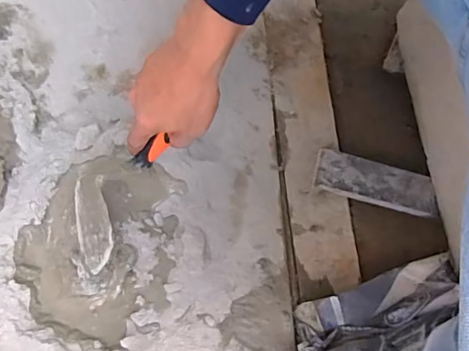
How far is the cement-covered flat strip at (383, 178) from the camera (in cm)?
62.0
